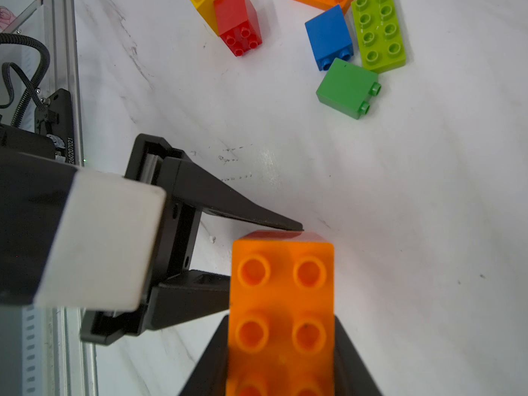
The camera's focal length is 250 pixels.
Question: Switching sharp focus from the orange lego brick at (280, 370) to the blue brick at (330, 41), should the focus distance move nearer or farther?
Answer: Farther.

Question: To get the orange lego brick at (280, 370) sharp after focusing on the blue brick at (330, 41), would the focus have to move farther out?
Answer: No.

